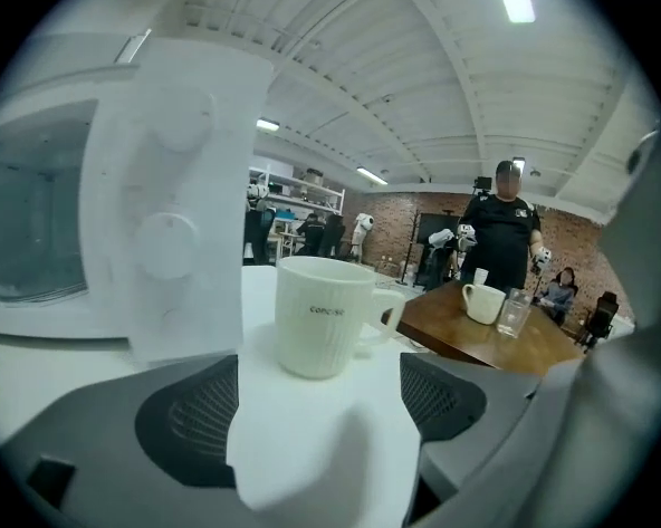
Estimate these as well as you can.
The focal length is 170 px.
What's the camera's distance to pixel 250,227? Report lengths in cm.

154.4cm, roughly.

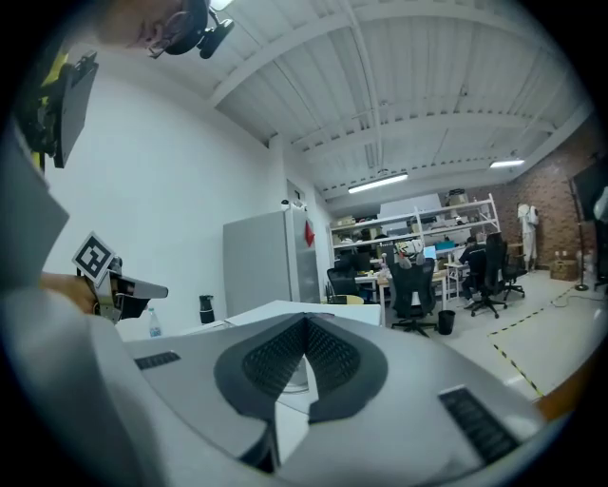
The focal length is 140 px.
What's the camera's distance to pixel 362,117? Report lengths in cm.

148.2cm, roughly.

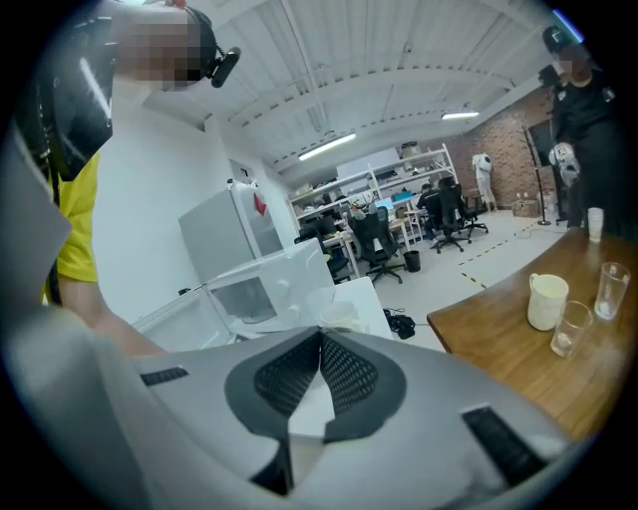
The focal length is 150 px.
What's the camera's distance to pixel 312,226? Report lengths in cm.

262.8cm, roughly.

